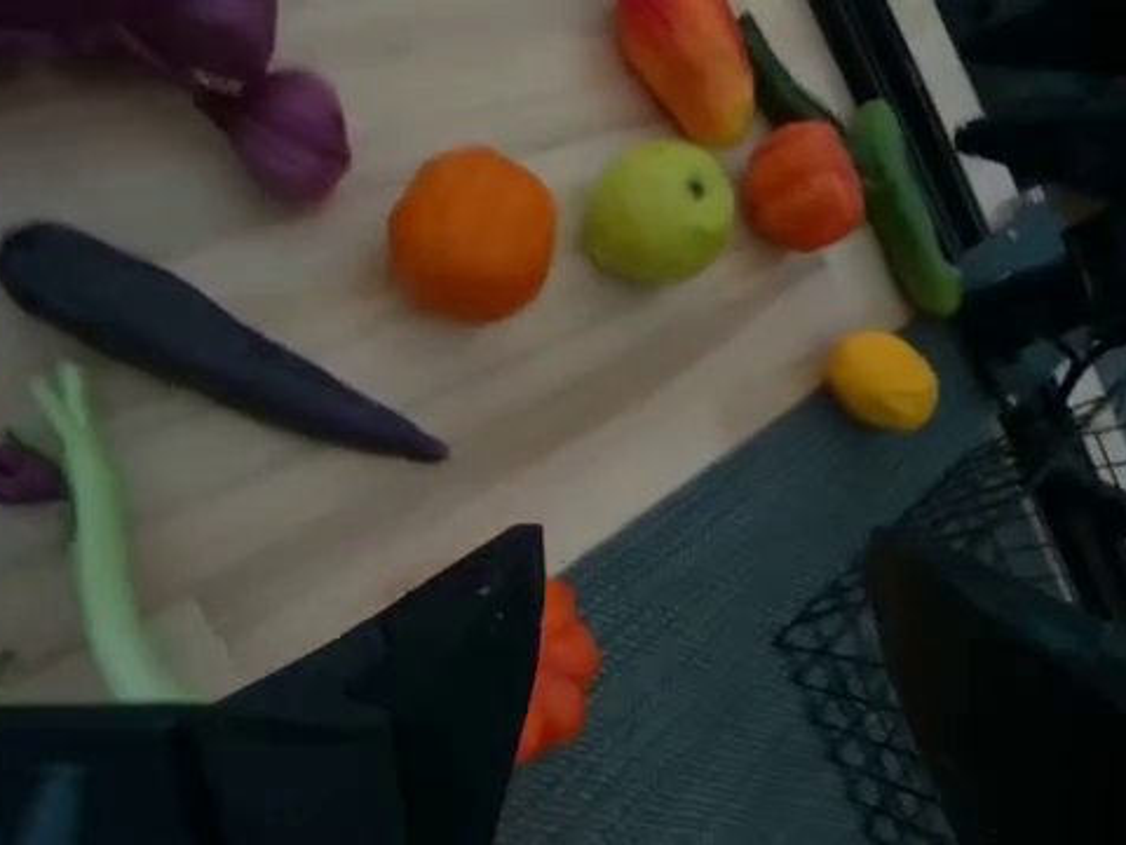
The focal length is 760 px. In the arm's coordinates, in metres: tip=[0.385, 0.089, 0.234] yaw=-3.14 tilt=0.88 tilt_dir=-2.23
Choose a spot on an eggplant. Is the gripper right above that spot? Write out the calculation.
Eggplant: at (198, 350)
Going straight down, the gripper lands at: (307, 626)
Error right in the picture ≈ -0.055 m
Error up in the picture ≈ 0.092 m
Picture right, in the arm's axes = (cos(yaw), sin(yaw)) = (cos(-3.14), sin(-3.14)) = (-1.000, -0.002)
Picture up, in the arm's axes = (-sin(yaw), cos(yaw)) = (0.002, -1.000)
Move = error right × picture right + error up × picture up = -0.055 × (-1.000, -0.002) + 0.092 × (0.002, -1.000) = (0.055, -0.092) m
Goal = tip + move = (0.385, 0.089) + (0.055, -0.092) = (0.440, -0.003) m
Length of the move = √(0.055² + (-0.092)²) = 0.107 m
Lined up (within 0.02 m)? 0.107 ≥ 0.02, so no
